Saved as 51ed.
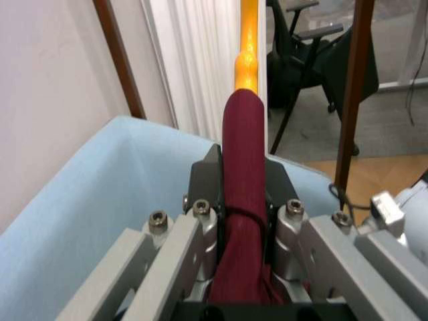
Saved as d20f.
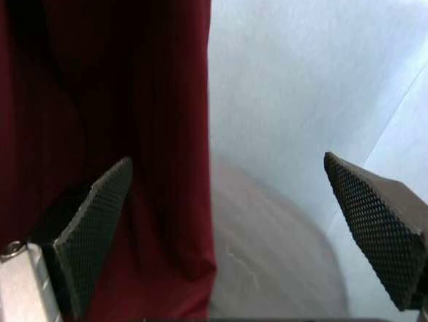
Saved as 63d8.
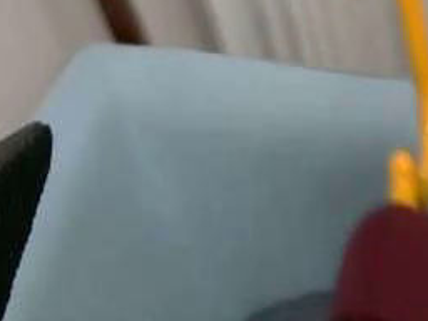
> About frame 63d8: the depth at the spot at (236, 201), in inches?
About 30.3 in.
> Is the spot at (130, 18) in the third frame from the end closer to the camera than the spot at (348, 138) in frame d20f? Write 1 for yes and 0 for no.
0
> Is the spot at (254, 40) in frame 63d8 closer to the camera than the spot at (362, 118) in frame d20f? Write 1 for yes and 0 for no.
0
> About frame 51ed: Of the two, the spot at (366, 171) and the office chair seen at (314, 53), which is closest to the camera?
The office chair seen at (314, 53).
